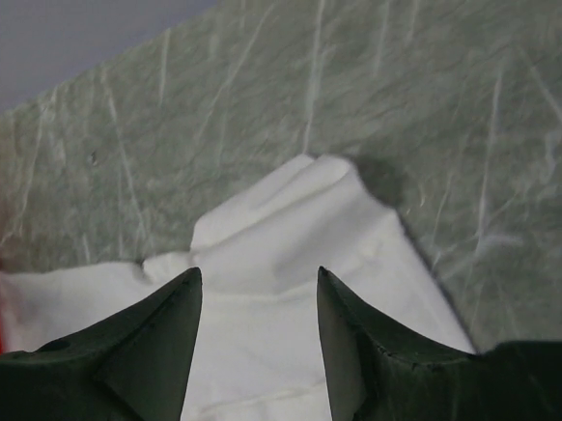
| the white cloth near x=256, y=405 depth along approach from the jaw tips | 8 mm |
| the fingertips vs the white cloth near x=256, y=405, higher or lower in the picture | higher |
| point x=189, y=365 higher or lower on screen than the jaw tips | lower |
